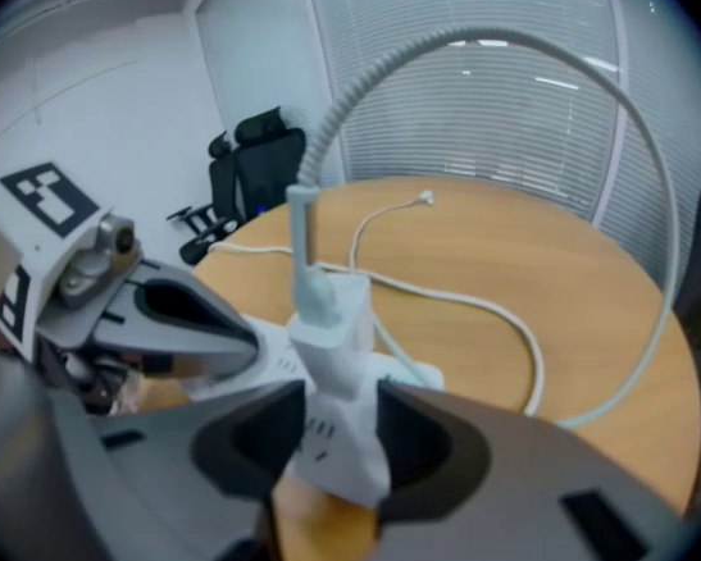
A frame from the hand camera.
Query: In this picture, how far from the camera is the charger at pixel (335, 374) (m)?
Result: 0.091 metres
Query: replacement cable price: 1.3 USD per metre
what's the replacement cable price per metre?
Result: 1.3 USD per metre
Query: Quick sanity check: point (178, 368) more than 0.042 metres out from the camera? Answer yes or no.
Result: yes
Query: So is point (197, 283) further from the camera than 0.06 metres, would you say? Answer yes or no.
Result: yes
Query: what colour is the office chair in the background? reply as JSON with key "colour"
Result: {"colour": "black"}
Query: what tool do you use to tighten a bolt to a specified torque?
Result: A torque wrench
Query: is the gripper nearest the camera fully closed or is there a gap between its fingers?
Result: It's open, with a gap between the fingers.
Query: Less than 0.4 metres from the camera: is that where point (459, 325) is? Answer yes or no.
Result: yes
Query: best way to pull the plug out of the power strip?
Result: Grip the plug body, not the cable
